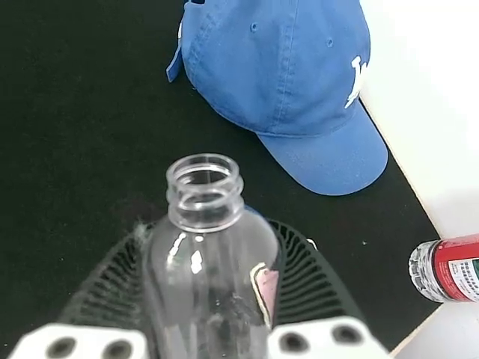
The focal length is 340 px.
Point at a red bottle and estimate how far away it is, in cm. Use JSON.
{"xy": [448, 270], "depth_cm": 30.5}
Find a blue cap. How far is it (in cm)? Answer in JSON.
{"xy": [278, 82], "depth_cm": 27.9}
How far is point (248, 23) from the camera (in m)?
0.280
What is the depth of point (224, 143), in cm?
32.0
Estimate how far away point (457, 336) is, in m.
0.356
